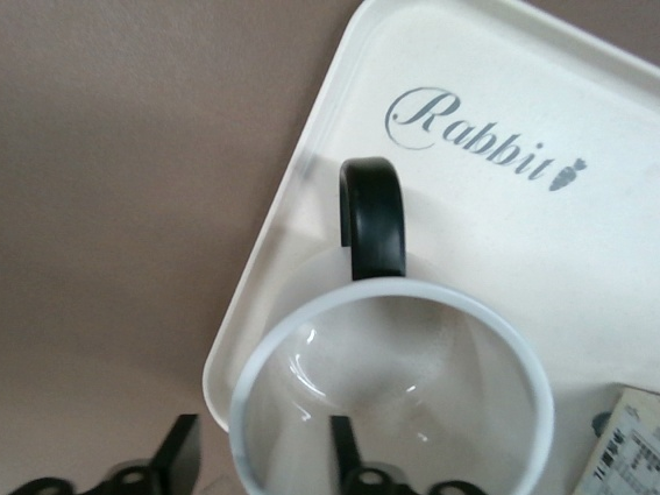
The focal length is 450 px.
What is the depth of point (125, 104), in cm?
19.4
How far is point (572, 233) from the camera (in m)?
0.197
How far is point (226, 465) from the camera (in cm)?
24.1
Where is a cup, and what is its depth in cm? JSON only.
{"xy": [441, 387], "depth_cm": 20.3}
